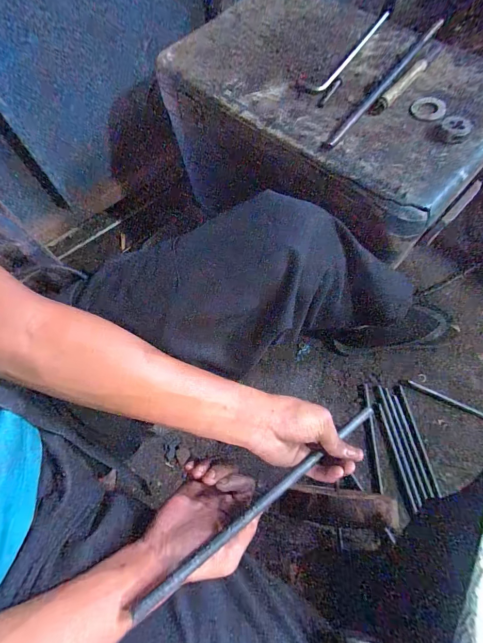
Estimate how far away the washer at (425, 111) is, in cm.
41.7
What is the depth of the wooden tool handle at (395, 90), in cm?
41.3
